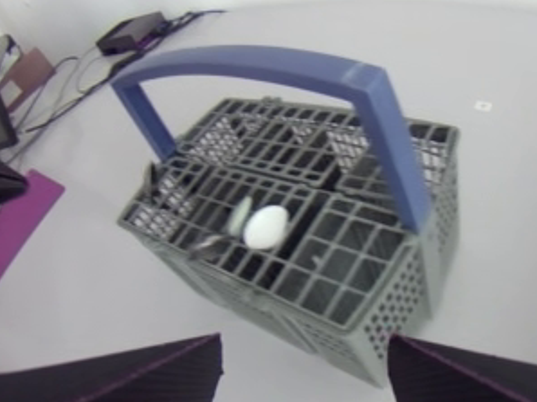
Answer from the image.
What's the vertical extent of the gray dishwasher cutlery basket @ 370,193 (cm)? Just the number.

21.4

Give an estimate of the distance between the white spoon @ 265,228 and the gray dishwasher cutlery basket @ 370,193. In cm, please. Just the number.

6.0

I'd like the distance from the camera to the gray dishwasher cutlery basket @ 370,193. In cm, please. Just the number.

22.4

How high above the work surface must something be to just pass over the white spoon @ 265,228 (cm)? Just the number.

14.0

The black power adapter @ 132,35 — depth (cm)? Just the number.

89.3

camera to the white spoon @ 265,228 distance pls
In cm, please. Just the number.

21.8

